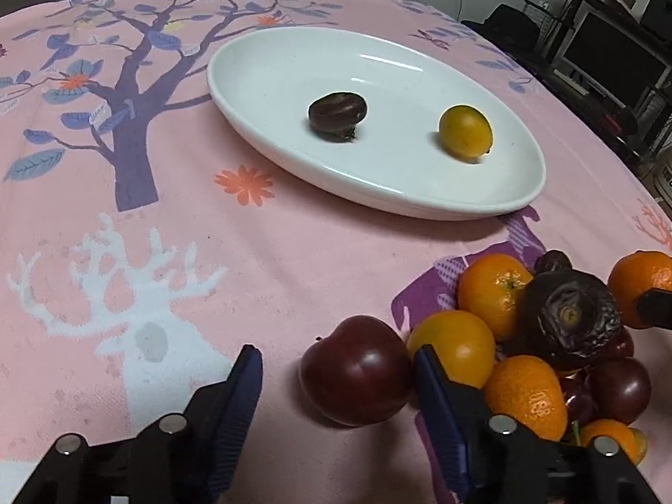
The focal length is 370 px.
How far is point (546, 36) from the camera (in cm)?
110.0
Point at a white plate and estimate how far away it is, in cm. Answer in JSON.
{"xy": [267, 77], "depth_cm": 25.5}
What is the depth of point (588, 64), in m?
1.063
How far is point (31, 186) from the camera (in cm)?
15.2
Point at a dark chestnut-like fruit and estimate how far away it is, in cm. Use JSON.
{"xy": [333, 115], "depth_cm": 21.0}
